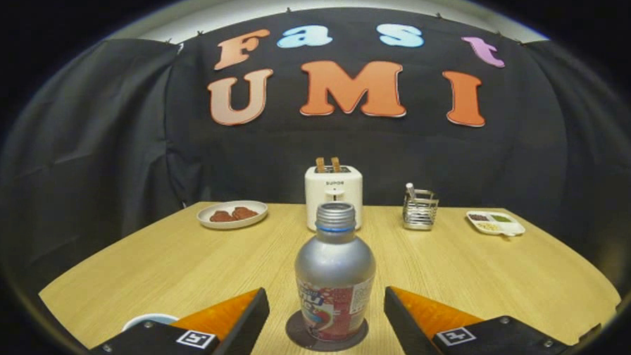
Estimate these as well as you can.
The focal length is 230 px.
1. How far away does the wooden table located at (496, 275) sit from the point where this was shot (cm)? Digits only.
28.0
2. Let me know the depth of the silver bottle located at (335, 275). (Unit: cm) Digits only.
16.1
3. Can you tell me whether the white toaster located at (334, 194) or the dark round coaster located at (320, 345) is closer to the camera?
dark round coaster
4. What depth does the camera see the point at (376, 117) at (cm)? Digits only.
75.8
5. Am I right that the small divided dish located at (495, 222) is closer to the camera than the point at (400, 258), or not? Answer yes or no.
No.
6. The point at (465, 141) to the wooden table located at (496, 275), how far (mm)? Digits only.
584
